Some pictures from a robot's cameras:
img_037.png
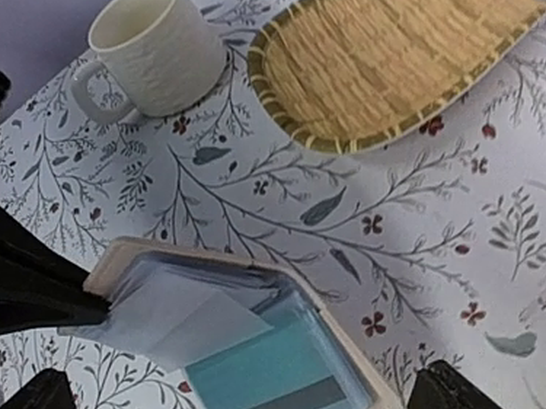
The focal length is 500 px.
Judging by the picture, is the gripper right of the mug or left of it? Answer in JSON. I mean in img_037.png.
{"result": "right"}
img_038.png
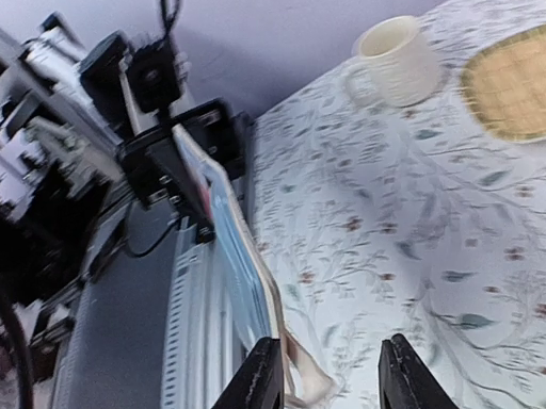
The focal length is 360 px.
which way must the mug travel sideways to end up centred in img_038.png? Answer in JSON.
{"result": "left"}
